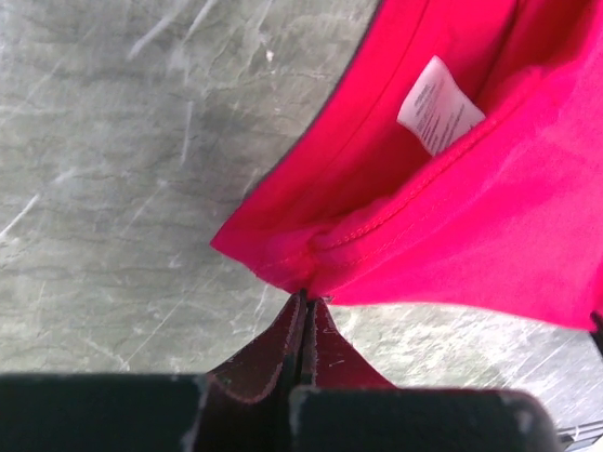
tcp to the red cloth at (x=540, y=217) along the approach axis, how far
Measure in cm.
8.3 cm.
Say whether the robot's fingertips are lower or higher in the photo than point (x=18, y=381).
Higher.
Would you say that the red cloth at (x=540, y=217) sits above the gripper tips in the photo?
Yes.
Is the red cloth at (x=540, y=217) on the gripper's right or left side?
Right.
